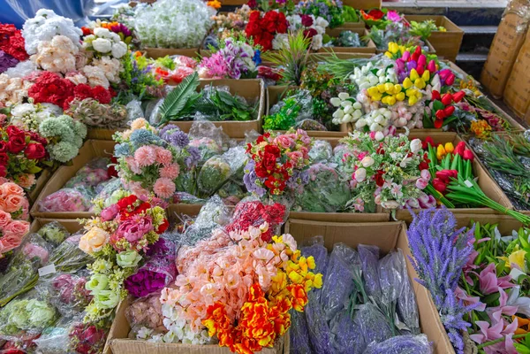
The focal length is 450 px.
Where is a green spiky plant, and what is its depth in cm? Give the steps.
Location: (291, 58)
Opposite edges: (282, 84), (299, 31)
Apparent size = √((299 − 282)² + (84 − 31)²) = 56 px
Physical size ≈ 29.3 cm
Distance from the camera = focal length × physical size ÷ apparent size = 450 × 29.3 ÷ 56 = 235.4 cm
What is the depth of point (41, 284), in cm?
140.6
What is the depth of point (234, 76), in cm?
236.4
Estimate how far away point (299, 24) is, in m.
2.744
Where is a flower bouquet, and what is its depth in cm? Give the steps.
Location: (238, 290)
Opposite edges: (164, 319), (313, 260)
Apparent size = √((313 − 164)² + (319 − 260)²) = 160 px
Physical size ≈ 41.0 cm
Distance from the camera = focal length × physical size ÷ apparent size = 450 × 41.0 ÷ 160 = 115.3 cm
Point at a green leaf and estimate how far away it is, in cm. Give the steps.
Location: (178, 97)
Opposite edges: (160, 123), (197, 74)
Apparent size = √((197 − 160)² + (123 − 74)²) = 61 px
Physical size ≈ 27.8 cm
Distance from the camera = focal length × physical size ÷ apparent size = 450 × 27.8 ÷ 61 = 205.1 cm
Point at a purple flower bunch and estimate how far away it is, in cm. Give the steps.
Location: (154, 270)
Opposite edges: (134, 296), (174, 244)
Apparent size = √((174 − 134)² + (296 − 244)²) = 66 px
Physical size ≈ 19.4 cm
Distance from the camera = focal length × physical size ÷ apparent size = 450 × 19.4 ÷ 66 = 132.3 cm
